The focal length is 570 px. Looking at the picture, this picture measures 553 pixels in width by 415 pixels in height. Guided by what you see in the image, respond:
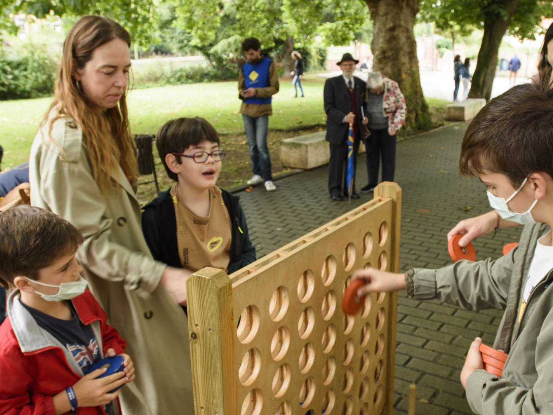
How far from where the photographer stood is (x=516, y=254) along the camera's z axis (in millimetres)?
1760

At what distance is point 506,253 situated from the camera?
2024 millimetres

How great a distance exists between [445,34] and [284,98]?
130 feet

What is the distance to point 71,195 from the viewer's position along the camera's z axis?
2175mm

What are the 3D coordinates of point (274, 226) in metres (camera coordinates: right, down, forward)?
(-0.02, 0.24, 7.03)

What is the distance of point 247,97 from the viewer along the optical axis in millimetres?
8501

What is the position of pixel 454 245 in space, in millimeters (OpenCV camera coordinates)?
(690, 147, 2181)

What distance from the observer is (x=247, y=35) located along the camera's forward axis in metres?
19.1

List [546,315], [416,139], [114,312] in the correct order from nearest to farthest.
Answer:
1. [546,315]
2. [114,312]
3. [416,139]

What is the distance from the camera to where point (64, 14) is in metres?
10.5

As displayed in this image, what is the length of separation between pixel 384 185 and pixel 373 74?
6019mm

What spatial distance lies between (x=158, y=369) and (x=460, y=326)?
2.75 metres

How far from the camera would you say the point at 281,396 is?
5.62ft

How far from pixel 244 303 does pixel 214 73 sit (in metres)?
35.3

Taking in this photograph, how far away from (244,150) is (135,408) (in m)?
9.79

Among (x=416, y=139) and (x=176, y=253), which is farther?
(x=416, y=139)

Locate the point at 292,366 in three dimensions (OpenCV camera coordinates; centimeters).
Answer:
(5, 48, 174)

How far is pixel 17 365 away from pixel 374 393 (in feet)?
4.49

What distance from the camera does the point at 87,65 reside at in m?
2.28

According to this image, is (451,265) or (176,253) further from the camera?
(176,253)

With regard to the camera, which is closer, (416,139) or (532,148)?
(532,148)

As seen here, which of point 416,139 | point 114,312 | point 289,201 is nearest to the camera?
point 114,312

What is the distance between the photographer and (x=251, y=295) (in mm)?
1481
